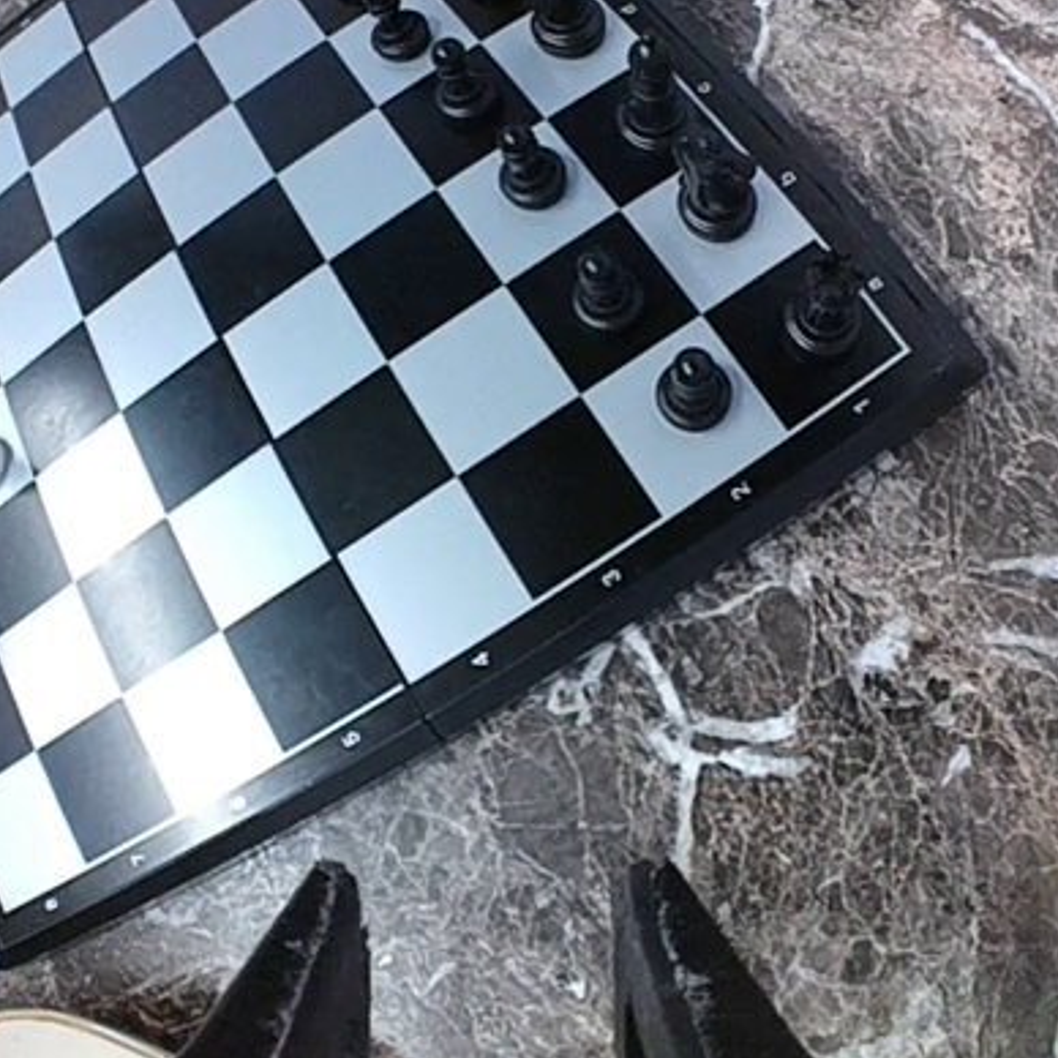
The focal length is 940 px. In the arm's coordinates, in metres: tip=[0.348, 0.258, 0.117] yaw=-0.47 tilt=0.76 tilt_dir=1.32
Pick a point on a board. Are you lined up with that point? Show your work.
Board: at (323, 293)
Going straight down, the gripper lands at: (589, 804)
Error right in the image ≈ -0.058 m
Error up in the image ≈ 0.117 m
Image right, in the arm's axes = (cos(yaw), sin(yaw)) = (cos(-0.47), sin(-0.47)) = (0.892, -0.453)
Image up, in the arm's axes = (-sin(yaw), cos(yaw)) = (0.453, 0.892)
Move = error right · image right + error up · image up = -0.058 · (0.892, -0.453) + 0.117 · (0.453, 0.892) = (0.001, 0.131) m
Goal = tip + move = (0.348, 0.258) + (0.001, 0.131) = (0.349, 0.389) m
Distance to move = √(0.001² + 0.131²) = 0.131 m
Lined up (within 0.02 m)? 0.131 ≥ 0.02, so no
